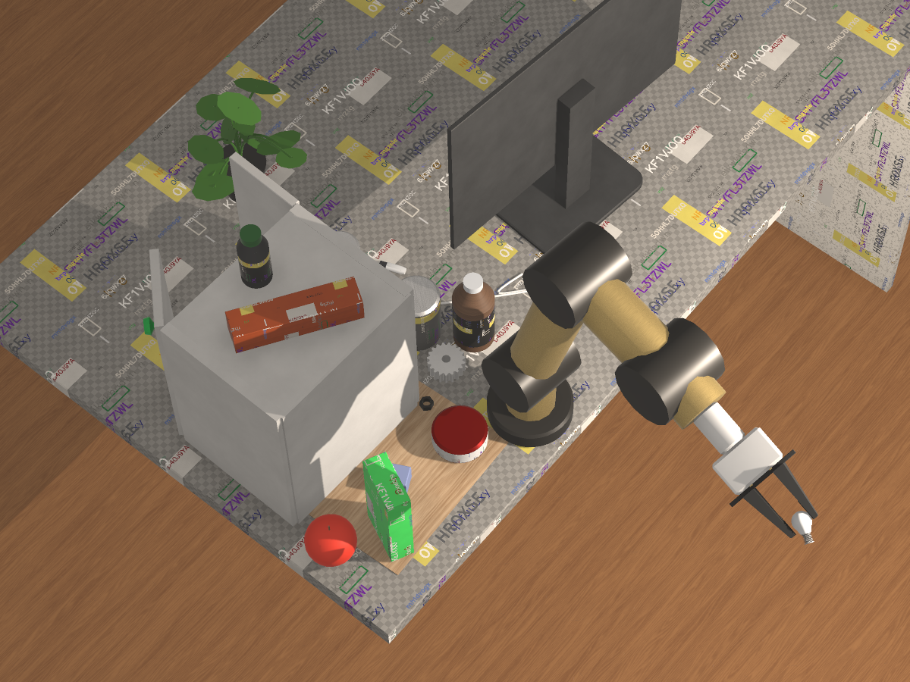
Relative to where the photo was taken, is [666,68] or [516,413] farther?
[666,68]

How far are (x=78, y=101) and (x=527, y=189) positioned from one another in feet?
4.929

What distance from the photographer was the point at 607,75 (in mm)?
3760

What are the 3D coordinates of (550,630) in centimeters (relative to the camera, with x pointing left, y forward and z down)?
(-17.4, 446.7, 52.9)

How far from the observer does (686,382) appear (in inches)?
127.18

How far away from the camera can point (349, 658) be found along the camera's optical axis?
4444 mm

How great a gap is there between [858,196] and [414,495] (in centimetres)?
140.0

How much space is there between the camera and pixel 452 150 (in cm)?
352.3

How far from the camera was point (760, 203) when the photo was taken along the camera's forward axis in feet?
12.837

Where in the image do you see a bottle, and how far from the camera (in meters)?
[254,257], 3.395 meters

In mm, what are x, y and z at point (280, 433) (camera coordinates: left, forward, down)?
(241, 3386, 128)

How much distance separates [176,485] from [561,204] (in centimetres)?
112.4

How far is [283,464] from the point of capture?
3.460 metres

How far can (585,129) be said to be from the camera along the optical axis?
3761 millimetres

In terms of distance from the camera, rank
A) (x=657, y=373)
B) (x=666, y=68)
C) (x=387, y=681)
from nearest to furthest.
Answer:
(x=657, y=373) → (x=666, y=68) → (x=387, y=681)

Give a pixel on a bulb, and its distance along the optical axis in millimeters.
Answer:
(803,525), 3222 millimeters

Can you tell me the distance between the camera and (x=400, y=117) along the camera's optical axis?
401.0 cm

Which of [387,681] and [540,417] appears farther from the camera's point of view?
[387,681]

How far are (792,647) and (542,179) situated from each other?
107.4 cm
